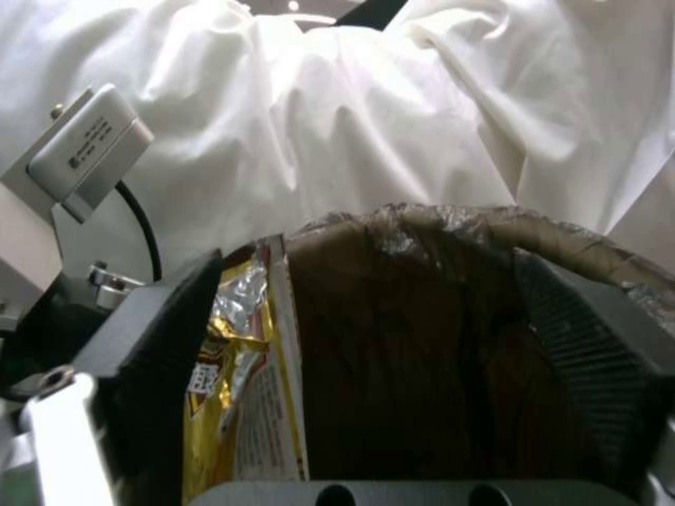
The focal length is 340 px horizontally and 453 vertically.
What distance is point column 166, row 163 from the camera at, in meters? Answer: The camera is 0.216 m from point column 166, row 163.
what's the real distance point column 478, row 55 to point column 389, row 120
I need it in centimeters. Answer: 6.5 cm
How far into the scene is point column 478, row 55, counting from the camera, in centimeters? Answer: Close to 21.8 cm.
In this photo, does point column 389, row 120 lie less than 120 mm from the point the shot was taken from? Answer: Nope
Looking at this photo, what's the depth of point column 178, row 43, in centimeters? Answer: 23.2 cm, roughly.
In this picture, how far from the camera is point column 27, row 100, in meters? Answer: 0.210 m or so.
